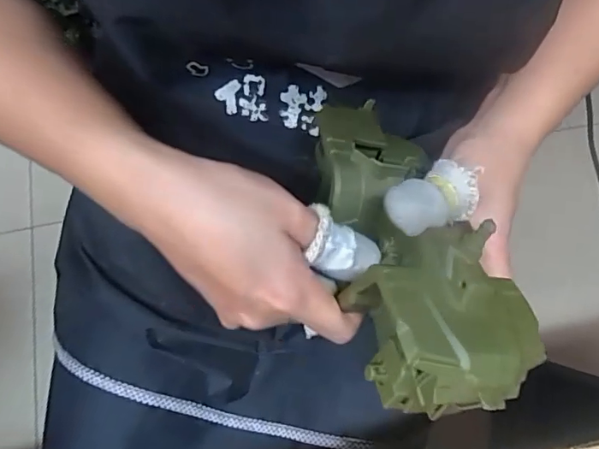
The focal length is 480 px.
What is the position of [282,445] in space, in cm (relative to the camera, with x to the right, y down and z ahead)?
(-1.2, 17.0, 36.9)

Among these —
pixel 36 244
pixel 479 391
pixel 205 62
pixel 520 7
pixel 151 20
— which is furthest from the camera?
pixel 36 244

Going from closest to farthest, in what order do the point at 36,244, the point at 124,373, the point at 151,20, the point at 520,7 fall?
the point at 520,7, the point at 151,20, the point at 124,373, the point at 36,244

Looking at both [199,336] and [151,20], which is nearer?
[151,20]

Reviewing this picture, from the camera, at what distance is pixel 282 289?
207 mm

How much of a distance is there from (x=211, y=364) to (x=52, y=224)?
85.9 cm

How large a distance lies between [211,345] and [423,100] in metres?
0.236

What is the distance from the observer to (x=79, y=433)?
362 millimetres

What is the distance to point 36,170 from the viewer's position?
109.0 centimetres

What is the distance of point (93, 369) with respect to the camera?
0.361m

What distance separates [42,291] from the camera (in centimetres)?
103.1

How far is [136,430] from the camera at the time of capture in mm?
351

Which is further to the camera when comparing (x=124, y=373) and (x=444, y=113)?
(x=124, y=373)

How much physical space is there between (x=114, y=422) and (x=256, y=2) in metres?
0.297

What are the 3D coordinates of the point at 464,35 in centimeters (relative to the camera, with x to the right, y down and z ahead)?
(7.9, -9.1, 22.3)

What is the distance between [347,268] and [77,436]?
0.861 feet

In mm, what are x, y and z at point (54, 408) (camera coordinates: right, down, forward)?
(-189, 143, 391)

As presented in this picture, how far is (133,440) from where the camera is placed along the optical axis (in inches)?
13.75

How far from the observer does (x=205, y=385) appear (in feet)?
1.237

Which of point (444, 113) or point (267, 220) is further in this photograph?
point (444, 113)

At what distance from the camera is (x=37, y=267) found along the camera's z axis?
1.040 metres

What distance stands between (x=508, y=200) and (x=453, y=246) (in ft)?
0.225

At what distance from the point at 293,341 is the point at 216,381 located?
6.7cm
